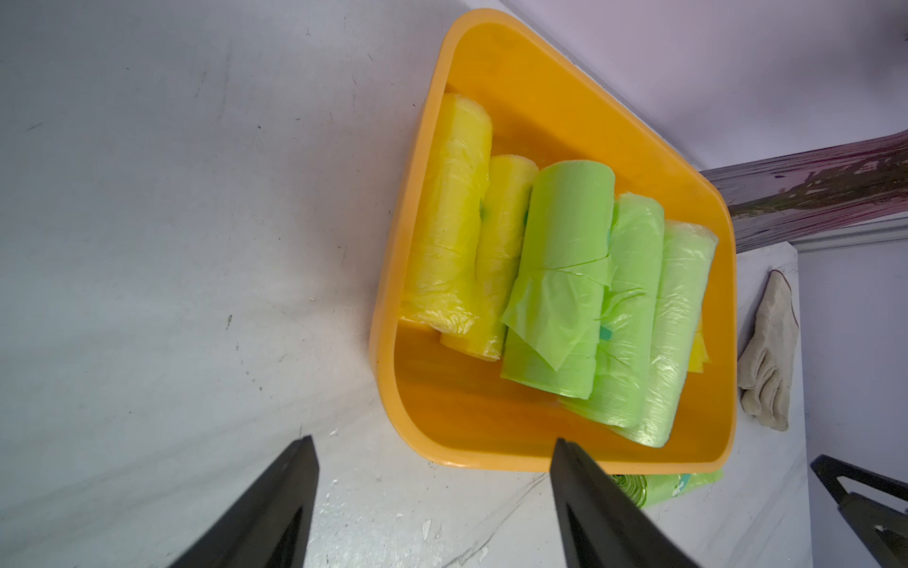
The loose roll near (658,483) is located 262 millimetres from the end effector's fingertips.
Your fingertips get to the box near (388,294) if you move the hand 27 millimetres left, 17 millimetres up and 65 millimetres forward.
